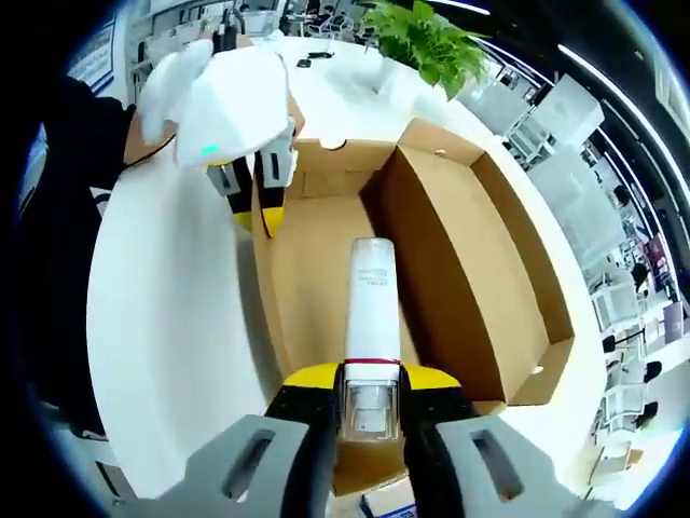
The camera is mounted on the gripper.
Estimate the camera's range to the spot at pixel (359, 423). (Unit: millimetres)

89 millimetres

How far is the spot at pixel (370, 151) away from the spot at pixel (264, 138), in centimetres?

16.0 centimetres

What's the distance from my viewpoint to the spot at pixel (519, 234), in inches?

10.2 inches

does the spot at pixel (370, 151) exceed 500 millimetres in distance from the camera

No

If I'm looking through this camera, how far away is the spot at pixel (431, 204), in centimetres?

20.8 centimetres

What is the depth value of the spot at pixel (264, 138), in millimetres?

98 millimetres

